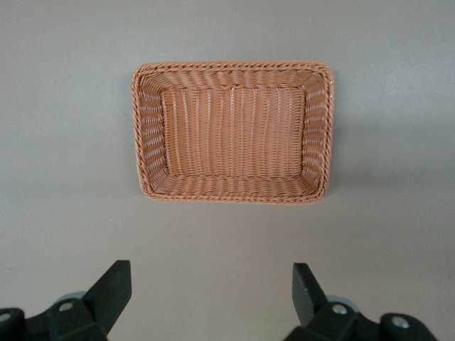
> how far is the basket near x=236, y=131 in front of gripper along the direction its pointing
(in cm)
38.1 cm along the approach axis.
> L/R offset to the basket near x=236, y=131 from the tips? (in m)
It's 0.022 m to the right.
